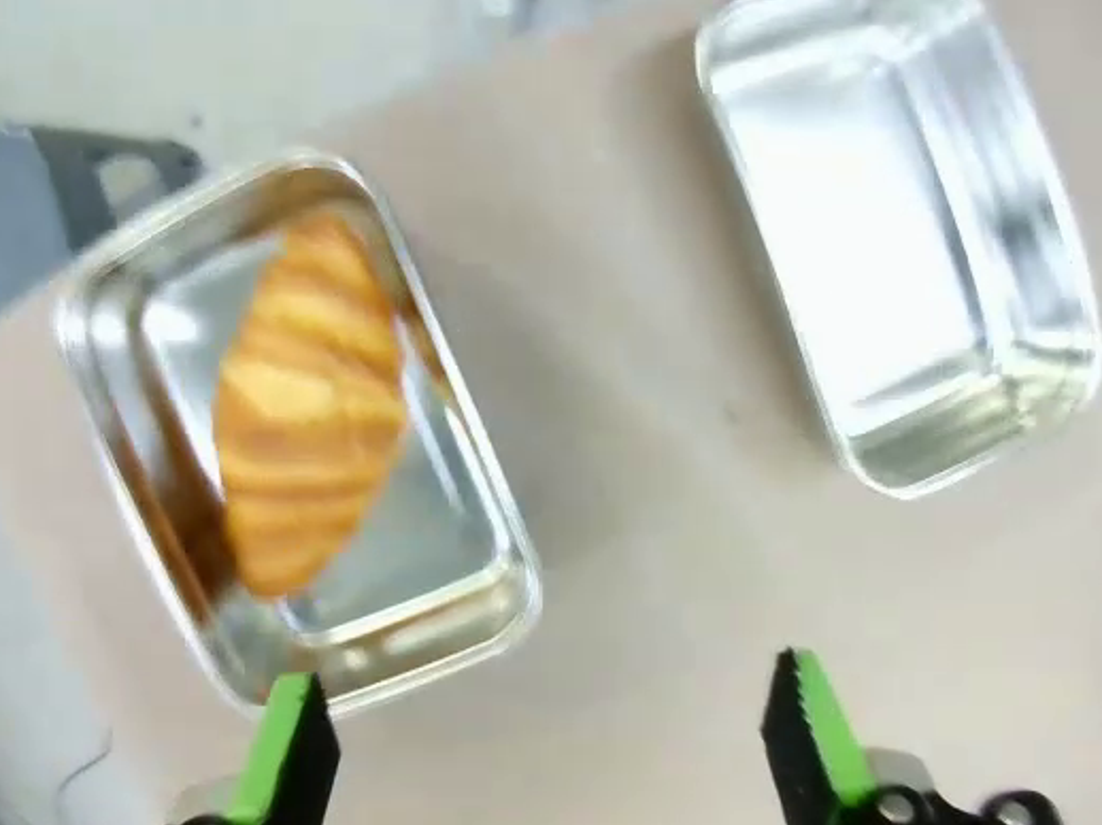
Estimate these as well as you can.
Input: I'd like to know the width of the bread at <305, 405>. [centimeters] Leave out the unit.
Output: 6.9
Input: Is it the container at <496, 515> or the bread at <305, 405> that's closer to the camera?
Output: bread
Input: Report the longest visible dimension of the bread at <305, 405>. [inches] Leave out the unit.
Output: 5.5
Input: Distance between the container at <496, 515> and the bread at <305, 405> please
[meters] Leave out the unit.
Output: 0.092
